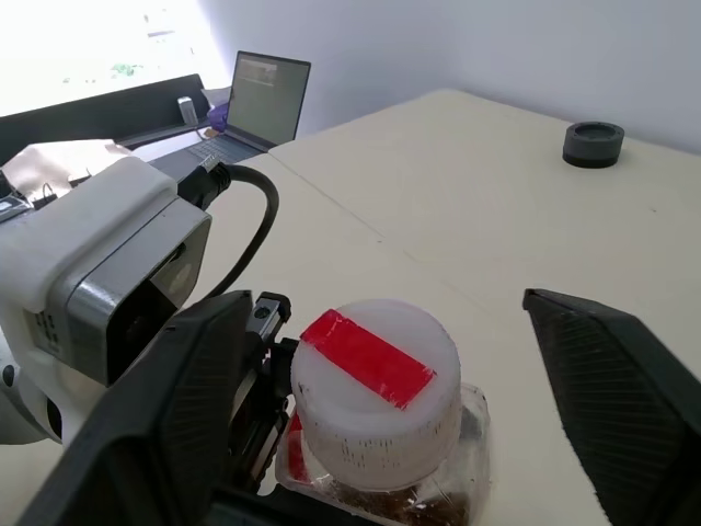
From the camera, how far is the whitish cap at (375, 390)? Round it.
Maybe 10 cm.
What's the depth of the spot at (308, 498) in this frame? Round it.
It's roughly 12 cm from the lens.
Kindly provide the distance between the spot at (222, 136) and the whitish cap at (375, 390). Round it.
About 108 cm apart.
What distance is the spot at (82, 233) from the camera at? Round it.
The camera is 10 cm from the spot at (82, 233).
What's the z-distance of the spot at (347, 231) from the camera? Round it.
49 cm.
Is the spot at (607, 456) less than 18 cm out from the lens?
Yep.
